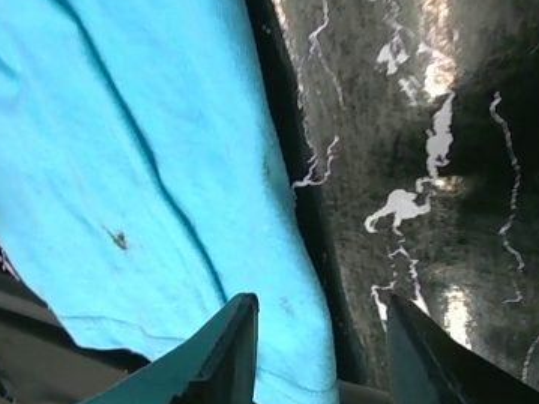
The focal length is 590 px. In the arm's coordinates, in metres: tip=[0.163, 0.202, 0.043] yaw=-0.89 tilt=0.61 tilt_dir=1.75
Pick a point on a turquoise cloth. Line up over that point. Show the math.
Turquoise cloth: at (53, 12)
Where the gripper would land: (380, 243)
Error right in the image ≈ -0.110 m
Error up in the image ≈ 0.055 m
Image right, in the arm's axes = (cos(yaw), sin(yaw)) = (cos(-0.89), sin(-0.89)) = (0.629, -0.777)
Image up, in the arm's axes = (-sin(yaw), cos(yaw)) = (0.777, 0.629)
Move = error right × image right + error up × image up = -0.110 × (0.629, -0.777) + 0.055 × (0.777, 0.629) = (-0.026, 0.120) m
Goal = tip + move = (0.163, 0.202) + (-0.026, 0.120) = (0.137, 0.322) m
Length of the move = √((-0.026)² + 0.120²) = 0.123 m
Already lined up (within 0.02 m)? 0.123 ≥ 0.02, so no
